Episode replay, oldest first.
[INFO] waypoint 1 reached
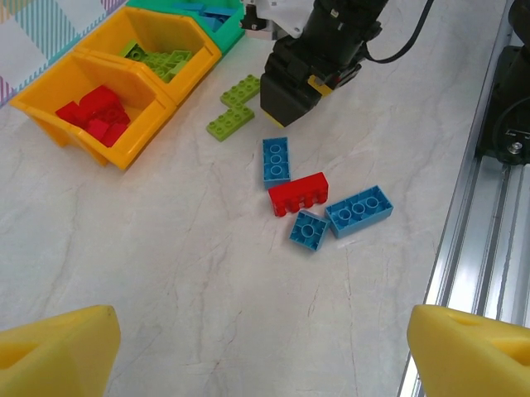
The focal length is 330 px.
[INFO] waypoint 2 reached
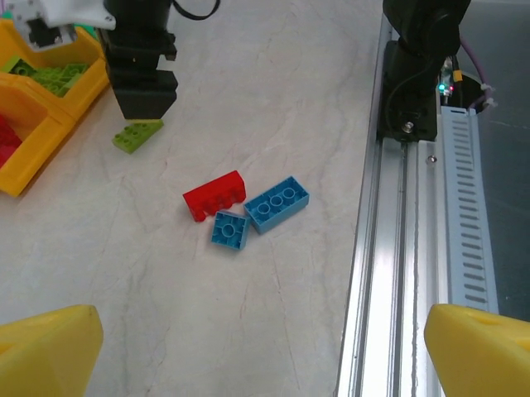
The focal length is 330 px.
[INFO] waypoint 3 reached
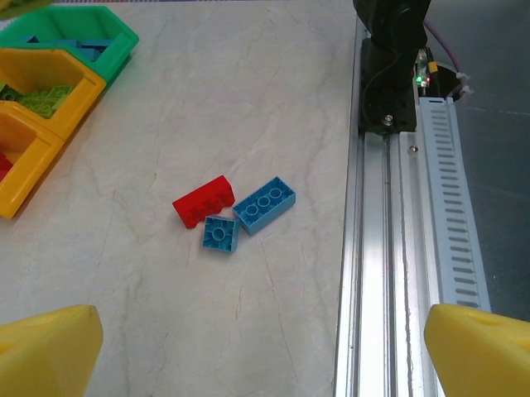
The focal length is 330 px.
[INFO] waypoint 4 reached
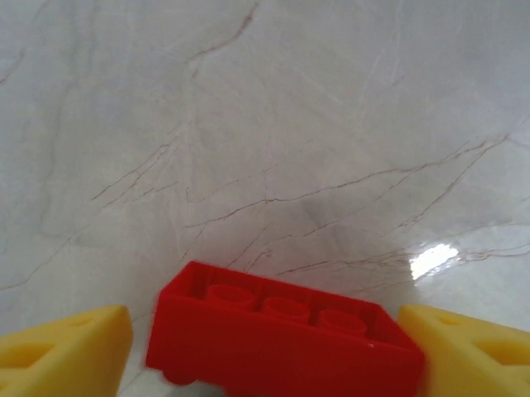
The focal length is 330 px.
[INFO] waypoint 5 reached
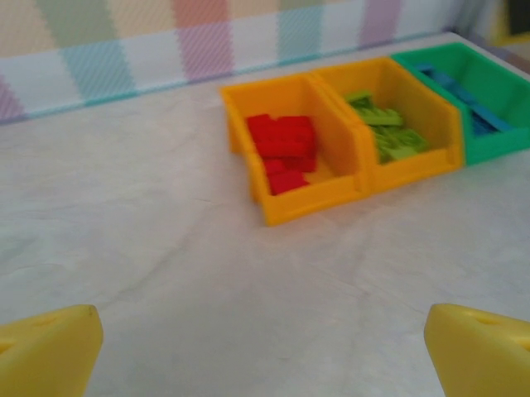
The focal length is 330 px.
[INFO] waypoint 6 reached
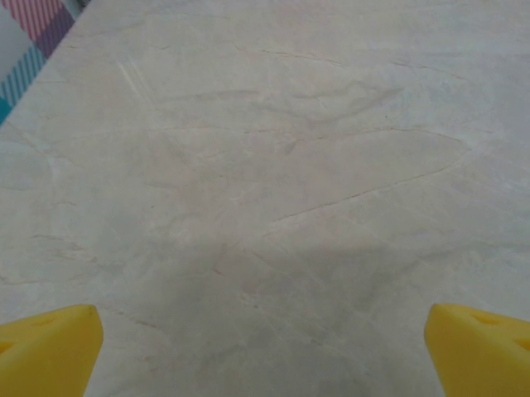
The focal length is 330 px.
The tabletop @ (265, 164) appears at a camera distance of 201 millimetres.
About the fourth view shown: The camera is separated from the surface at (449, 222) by 103 millimetres.
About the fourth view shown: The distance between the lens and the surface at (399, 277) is 104 millimetres.
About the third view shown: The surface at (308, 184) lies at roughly 380 millimetres from the camera.
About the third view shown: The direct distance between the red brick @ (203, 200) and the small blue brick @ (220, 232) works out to 40 millimetres.
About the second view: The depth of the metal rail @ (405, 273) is 312 millimetres.
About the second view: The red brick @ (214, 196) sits 336 millimetres from the camera.
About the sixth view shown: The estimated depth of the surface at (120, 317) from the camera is 165 millimetres.
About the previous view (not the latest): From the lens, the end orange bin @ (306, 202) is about 331 millimetres away.
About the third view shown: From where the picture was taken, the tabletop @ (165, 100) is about 493 millimetres away.
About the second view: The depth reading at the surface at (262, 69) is 493 millimetres.
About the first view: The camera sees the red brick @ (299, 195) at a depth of 348 millimetres.
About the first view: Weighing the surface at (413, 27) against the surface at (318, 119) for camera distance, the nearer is the surface at (318, 119).
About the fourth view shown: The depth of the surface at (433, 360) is 74 millimetres.
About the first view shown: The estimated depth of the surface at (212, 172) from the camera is 418 millimetres.
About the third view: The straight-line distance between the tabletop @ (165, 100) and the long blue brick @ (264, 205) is 256 millimetres.
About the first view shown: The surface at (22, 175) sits 464 millimetres from the camera.
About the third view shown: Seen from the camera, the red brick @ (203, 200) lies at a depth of 345 millimetres.
